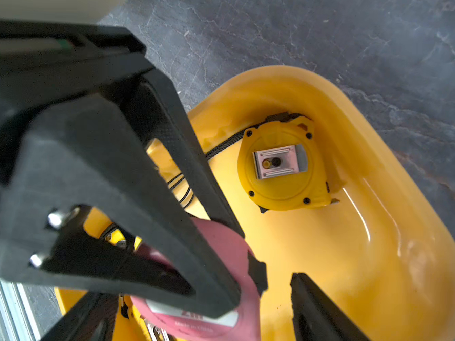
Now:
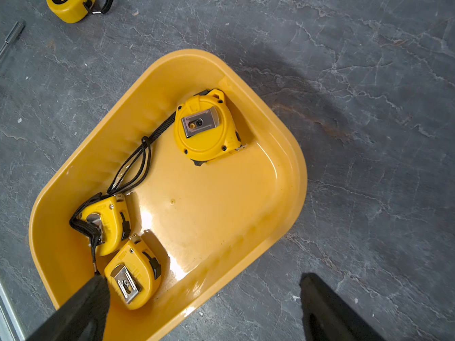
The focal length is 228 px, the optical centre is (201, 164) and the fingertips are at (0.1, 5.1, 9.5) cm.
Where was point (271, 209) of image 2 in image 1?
[357, 289]
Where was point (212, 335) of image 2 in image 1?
out of view
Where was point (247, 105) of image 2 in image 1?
[357, 148]
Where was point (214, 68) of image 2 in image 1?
[315, 94]
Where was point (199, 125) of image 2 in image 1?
[277, 166]
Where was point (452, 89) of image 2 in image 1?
out of view
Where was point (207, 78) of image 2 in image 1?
[295, 100]
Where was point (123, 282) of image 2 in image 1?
[154, 328]
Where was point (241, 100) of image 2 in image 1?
[349, 140]
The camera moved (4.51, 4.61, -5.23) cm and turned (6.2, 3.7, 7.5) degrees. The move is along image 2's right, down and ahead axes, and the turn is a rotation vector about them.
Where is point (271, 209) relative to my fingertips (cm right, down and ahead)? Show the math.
Match in image 1: (357, 289)
Lens distortion: small
Without the rotation = (357, 289) rotated by (-6.2, -3.7, -7.5) degrees = (362, 295)
Disparity in x = 362 − 271 = 91 px
Pixels from centre = 362 − 201 = 161 px
Depth = (focal length × move right − pixels from centre × move ahead) ÷ disparity = (228 × 4.51 − 161 × (-5.23)) ÷ 91 = (1028.28 − (-842.03)) ÷ 91 = 1870.31 ÷ 91 = 20.6 cm
Right of the camera ≈ 6.3 cm
Down from the camera ≈ 3.8 cm
From the fingertips = (right, down, depth) − fingertips = (6.3, 3.8, 20.6) − (0.1, 5.1, 9.5) = (6.2, -1.3, 11.1) cm
If I closed now, would that point be between the fingertips? no
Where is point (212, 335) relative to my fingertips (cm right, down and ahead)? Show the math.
Match in image 1: out of view, so can't triangulate
Estimated depth ≈ 22.7 cm
Right of the camera ≈ 1.1 cm
Down from the camera ≈ 15.9 cm
From the fingertips = (right, down, depth) − fingertips = (1.1, 15.9, 22.7) − (0.1, 5.1, 9.5) = (1.0, 10.8, 13.2) cm
If I closed now, would that point be between the fingertips? no
